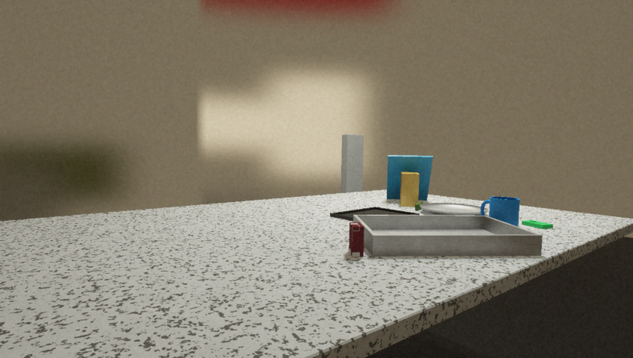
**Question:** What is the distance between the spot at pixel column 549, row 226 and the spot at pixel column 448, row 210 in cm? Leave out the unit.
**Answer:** 31.8

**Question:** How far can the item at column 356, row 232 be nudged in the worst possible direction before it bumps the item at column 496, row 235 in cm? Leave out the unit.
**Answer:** 1.8

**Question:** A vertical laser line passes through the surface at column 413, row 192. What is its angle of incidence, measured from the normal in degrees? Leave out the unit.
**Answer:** 90

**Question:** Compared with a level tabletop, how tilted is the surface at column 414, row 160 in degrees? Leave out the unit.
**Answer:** 52

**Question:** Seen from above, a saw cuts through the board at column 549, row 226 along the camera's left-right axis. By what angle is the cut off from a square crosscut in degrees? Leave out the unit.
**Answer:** 22

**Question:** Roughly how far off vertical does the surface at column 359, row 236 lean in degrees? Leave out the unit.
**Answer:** 0

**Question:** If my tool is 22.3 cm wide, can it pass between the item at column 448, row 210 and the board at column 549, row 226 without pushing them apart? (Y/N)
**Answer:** N

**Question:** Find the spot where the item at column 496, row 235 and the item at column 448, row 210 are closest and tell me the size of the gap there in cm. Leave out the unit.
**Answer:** 17.4

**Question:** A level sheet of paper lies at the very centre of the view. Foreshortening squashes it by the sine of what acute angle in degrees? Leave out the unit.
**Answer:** 4

